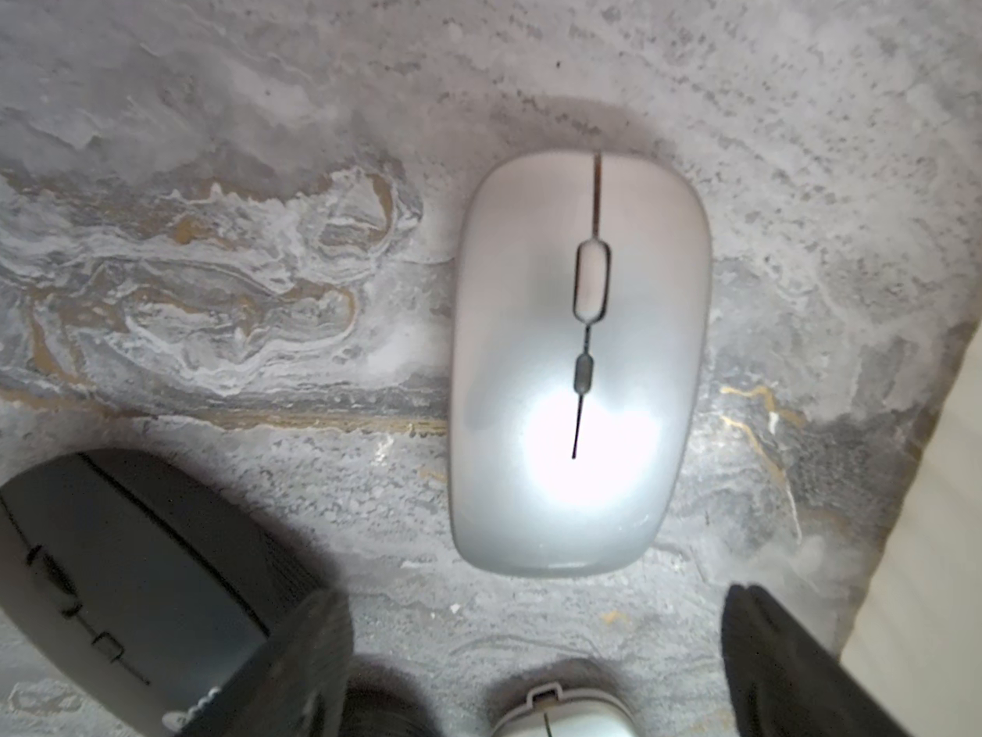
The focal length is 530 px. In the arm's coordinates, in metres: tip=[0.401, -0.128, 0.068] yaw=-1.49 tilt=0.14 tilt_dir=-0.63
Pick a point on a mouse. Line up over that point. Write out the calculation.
Mouse: pixel (583, 261)
Where the gripper would land: (523, 480)
Offset right in the image ≈ 0.013 m
Offset up in the image ≈ 0.049 m
Image right, in the arm's axes = (cos(yaw), sin(yaw)) = (cos(-1.49), sin(-1.49)) = (0.081, -0.997)
Image up, in the arm's axes = (-sin(yaw), cos(yaw)) = (0.997, 0.081)
Move = offset right × image right + offset up × image up = 0.013 × (0.081, -0.997) + 0.049 × (0.997, 0.081) = (0.050, -0.009) m
New position = tip + move = (0.401, -0.128) + (0.050, -0.009) = (0.451, -0.137) m
Distance to move = √(0.050² + (-0.009)²) = 0.051 m
Lined up already (within 0.02 m)? 0.051 ≥ 0.02, so no
